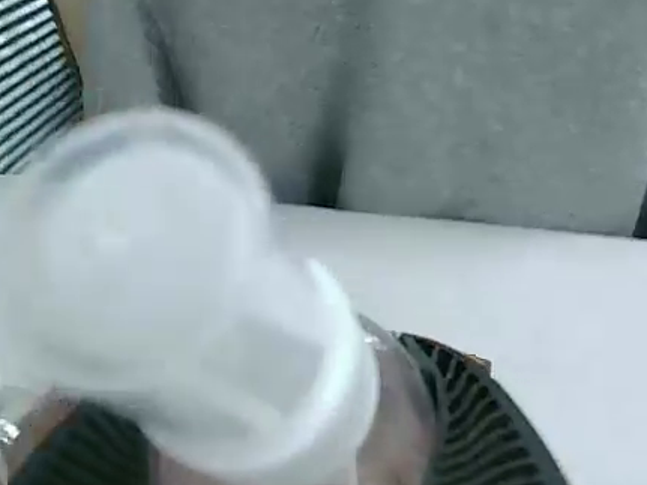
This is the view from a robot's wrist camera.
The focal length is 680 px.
Operator: How far is point (530, 283) from where the picture was taken?
Robot: 429 mm
Operator: Along the viewing direction, how far away is point (574, 131)?
Robot: 415 mm
Operator: How far is point (437, 83) to point (574, 131)?
Robot: 87 mm
Operator: Tell me how far into the scene point (437, 83) sits, measured from the camera.
Robot: 418 mm
Operator: What distance is point (533, 382) from the camera at?
Robot: 358 mm
Operator: Depth of point (449, 293) from the viewer?
Robot: 423 mm
Operator: Estimate the camera's range to point (368, 20).
Robot: 409 mm
Operator: Compute the depth of point (410, 225) in camera coordinates.
Robot: 477 mm
